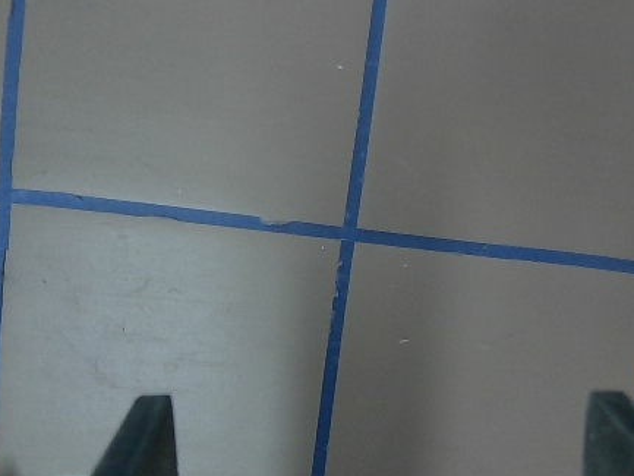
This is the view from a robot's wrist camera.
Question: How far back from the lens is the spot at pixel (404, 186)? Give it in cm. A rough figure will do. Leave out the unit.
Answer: 49

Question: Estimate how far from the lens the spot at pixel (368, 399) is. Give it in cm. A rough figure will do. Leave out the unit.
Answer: 50

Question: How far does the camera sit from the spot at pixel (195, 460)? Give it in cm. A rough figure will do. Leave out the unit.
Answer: 50

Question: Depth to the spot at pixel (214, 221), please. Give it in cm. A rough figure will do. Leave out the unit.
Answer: 48

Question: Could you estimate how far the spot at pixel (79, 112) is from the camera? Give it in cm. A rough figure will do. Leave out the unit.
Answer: 47

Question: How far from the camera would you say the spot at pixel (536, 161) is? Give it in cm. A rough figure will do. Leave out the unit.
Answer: 49

